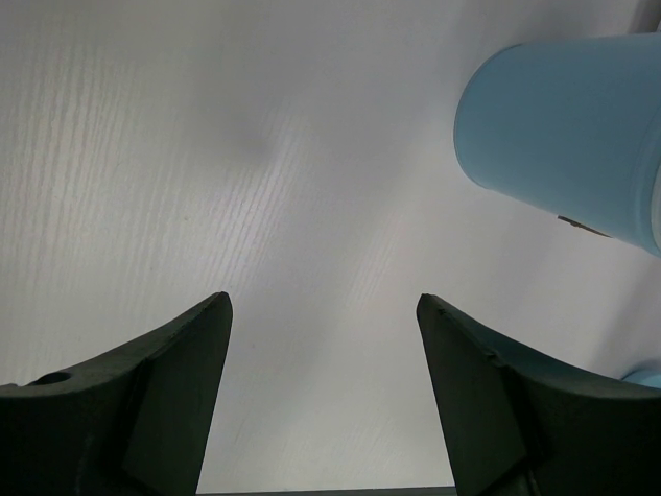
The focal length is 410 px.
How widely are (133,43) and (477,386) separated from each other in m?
0.224

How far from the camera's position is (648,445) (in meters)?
0.048

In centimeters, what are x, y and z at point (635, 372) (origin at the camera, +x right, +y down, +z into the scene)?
(38.6, 15.7, 50.5)

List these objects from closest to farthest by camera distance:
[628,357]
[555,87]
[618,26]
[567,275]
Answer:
[555,87], [618,26], [567,275], [628,357]

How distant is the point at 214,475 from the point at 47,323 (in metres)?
0.189

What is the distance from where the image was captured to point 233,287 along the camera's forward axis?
278 millimetres

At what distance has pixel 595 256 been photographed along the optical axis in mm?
394

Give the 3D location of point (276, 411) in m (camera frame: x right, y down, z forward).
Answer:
(-0.045, 0.135, 0.334)

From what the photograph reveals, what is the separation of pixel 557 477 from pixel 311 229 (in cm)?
22.6

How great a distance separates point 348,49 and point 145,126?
126 mm

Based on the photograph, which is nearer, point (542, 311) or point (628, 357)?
point (542, 311)

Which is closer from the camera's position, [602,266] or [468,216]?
[468,216]

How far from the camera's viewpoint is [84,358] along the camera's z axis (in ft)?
0.861

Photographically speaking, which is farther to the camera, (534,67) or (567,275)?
(567,275)

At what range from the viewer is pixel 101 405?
6.6 centimetres

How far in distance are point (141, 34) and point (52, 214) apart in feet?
0.357

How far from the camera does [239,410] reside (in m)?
0.321

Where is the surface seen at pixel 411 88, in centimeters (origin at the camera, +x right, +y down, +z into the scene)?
(5.3, -10.5, 26.6)

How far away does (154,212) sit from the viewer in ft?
0.795

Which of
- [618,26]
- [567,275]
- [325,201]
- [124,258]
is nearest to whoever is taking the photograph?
[124,258]

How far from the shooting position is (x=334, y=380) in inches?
13.44

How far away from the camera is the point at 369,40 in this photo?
0.805ft

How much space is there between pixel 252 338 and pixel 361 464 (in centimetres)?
19.7
